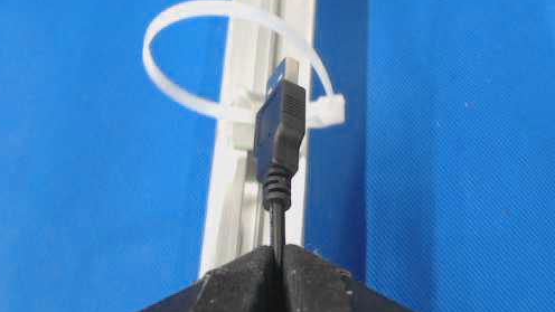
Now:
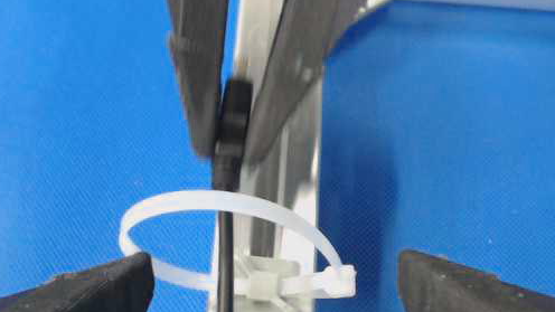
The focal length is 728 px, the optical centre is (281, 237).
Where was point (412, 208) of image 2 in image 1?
[397, 78]
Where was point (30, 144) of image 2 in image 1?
[57, 19]
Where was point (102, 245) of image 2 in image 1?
[122, 102]
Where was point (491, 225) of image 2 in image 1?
[467, 93]
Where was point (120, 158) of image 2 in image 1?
[137, 31]
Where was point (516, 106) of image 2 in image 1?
out of view
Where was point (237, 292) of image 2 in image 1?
[242, 119]
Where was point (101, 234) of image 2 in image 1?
[121, 93]
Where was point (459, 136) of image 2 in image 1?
[441, 20]
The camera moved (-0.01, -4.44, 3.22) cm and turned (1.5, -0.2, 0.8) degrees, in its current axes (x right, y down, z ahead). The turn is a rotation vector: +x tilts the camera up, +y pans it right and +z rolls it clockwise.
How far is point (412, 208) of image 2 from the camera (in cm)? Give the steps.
Match in image 1: (397, 78)
Lens distortion: small
With the camera's turn undone = (397, 78) rotated by (-1.5, 0.2, -0.8) degrees = (397, 96)
Shift in y = 96 - 208 = -112 px
Pixels from centre = 96 - 237 = -141 px
Depth = (focal length · move down - pixels from centre · move ahead) / shift = (728 · (-4.44) - (-141) · 3.22) / (-112) = (-3232.32 - (-454.02)) / (-112) = -2778.3 / (-112) = 24.8 cm
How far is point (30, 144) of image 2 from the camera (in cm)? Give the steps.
Match in image 1: (57, 19)
Lens distortion: small
With the camera's turn undone = (57, 19) rotated by (-1.5, 0.2, -0.8) degrees = (59, 43)
Shift in y = 43 - 144 = -101 px
Pixels from centre = 43 - 237 = -194 px
Depth = (focal length · move down - pixels from centre · move ahead) / shift = (728 · (-4.44) - (-194) · 3.22) / (-101) = (-3232.32 - (-624.68)) / (-101) = -2607.64 / (-101) = 25.8 cm
